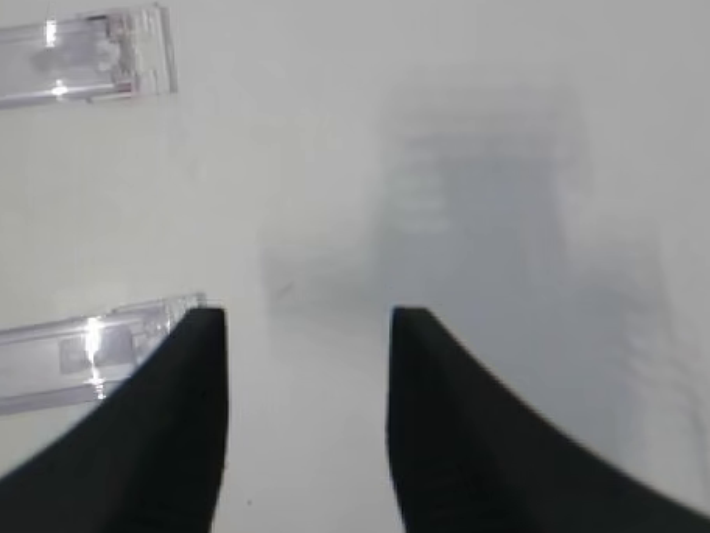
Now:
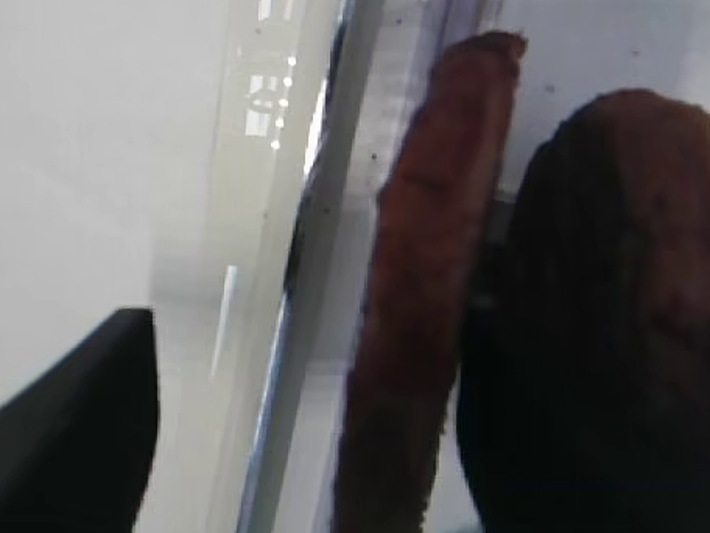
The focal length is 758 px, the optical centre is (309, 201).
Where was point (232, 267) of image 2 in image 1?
out of view
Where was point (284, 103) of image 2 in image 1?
out of view
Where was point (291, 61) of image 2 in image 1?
out of view
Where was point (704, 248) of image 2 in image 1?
out of view
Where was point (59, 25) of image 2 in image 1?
out of view
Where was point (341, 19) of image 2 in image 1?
out of view
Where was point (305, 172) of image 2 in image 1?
out of view
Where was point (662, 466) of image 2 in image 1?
on the gripper
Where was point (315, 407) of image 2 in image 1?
out of view
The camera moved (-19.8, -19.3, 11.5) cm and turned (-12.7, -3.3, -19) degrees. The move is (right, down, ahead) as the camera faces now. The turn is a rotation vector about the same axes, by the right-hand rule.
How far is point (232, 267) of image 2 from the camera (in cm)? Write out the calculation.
Same point in image 1: out of view, so can't triangulate
Estimated depth ≈ 18.9 cm
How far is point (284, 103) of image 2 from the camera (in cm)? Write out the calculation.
Same point in image 1: out of view, so can't triangulate
Estimated depth ≈ 18.1 cm
